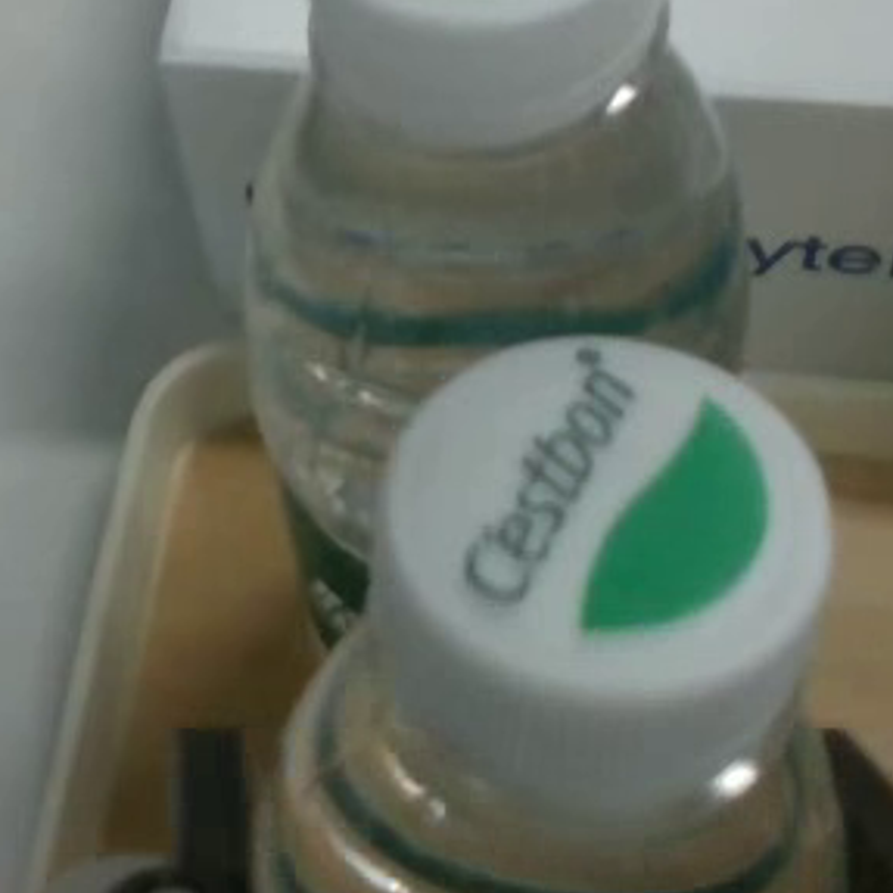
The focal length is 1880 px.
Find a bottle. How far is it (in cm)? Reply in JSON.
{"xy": [496, 169], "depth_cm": 17.2}
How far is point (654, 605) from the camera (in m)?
0.128
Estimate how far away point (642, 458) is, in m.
0.135
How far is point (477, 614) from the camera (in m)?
0.130
